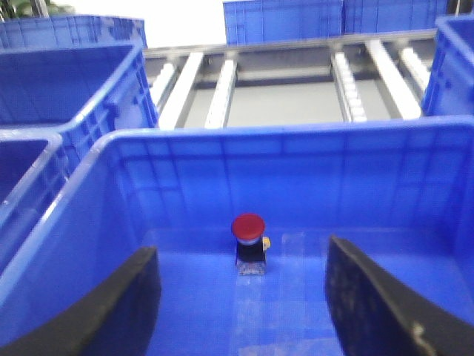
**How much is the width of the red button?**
0.04 m

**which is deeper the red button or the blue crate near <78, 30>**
The blue crate

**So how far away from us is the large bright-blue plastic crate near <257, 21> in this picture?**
1.35 m

